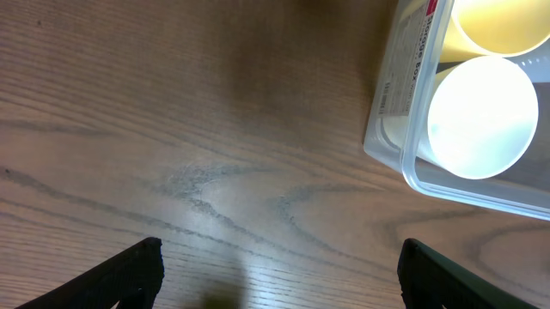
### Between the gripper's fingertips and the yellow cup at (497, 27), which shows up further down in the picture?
The gripper's fingertips.

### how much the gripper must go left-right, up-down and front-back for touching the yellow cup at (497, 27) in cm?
15.3 cm right, 6.9 cm up, 14.2 cm forward.

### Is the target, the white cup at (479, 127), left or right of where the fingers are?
Right.

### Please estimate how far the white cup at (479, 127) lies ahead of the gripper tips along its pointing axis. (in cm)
10.4 cm.

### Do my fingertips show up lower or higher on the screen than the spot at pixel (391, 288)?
Higher.

